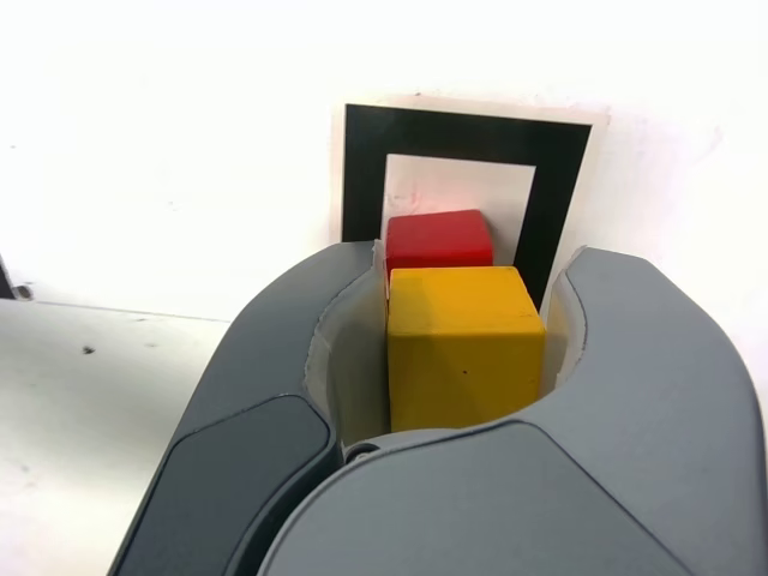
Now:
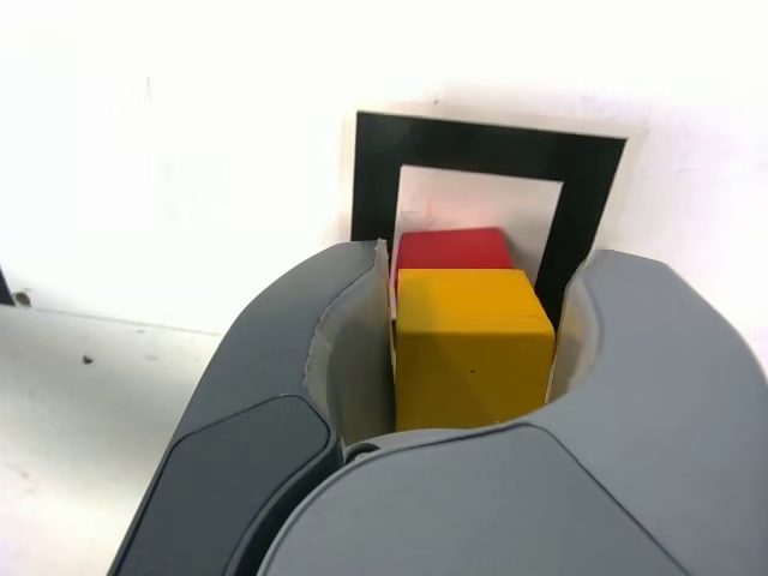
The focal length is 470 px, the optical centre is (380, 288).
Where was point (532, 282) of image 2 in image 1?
[510, 261]
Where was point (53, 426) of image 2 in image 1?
[53, 418]
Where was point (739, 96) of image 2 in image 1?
[689, 86]
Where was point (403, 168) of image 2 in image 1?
[389, 157]
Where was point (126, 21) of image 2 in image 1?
[126, 22]
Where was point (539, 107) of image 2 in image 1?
[512, 98]
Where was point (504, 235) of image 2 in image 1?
[484, 217]
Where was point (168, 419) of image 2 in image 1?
[168, 406]
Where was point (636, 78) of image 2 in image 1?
[598, 70]
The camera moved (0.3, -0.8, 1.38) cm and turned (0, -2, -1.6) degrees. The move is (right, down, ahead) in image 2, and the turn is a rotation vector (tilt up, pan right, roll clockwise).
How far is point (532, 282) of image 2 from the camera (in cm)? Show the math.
Match in image 1: (510, 261)
Lens distortion: small
Without the rotation = (510, 261) rotated by (0, 2, 1.6) degrees = (529, 265)
Disparity in y = 265 - 282 = -17 px
Pixels from centre = 265 - 288 = -23 px
Depth = (focal length × move down - pixels from centre × move ahead) / disparity = (470 × (-0.8) - (-23) × 1.38) / (-17) = (-376 - (-31.74)) / (-17) = -344.26 / (-17) = 20.3 cm
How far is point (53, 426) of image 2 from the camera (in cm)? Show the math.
Match in image 1: (53, 418)
Lens distortion: small
Without the rotation = (53, 418) rotated by (0, 2, 1.6) degrees = (73, 406)
Disparity in x = 73 - 53 = 20 px
Pixels from centre = 73 - 380 = -307 px
Depth = (focal length × move right - pixels from centre × move ahead) / disparity = (470 × 0.3 - (-307) × 1.38) / 20 = (141 - (-423.66)) / 20 = 564.66 / 20 = 28.2 cm
